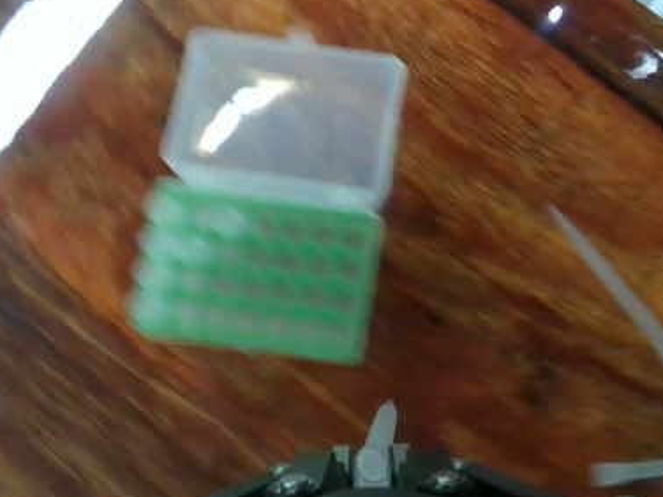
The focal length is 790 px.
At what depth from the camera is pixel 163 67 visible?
0.461 metres

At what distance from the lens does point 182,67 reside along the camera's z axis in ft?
1.513

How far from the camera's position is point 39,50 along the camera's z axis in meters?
0.466

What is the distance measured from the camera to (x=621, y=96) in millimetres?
446

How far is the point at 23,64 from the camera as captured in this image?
1.529 ft

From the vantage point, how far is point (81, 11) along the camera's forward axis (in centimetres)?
46.7
